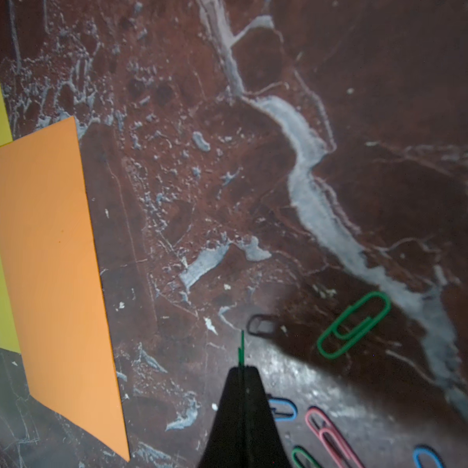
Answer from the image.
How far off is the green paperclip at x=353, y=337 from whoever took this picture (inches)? Roughly 3.5 in.
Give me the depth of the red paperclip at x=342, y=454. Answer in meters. Roughly 0.098 m.
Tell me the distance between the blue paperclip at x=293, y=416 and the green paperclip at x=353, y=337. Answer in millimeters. Roughly 44 mm.
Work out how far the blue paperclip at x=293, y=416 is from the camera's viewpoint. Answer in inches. Roughly 4.2 in.
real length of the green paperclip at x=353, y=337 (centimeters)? Roughly 3.1 cm.
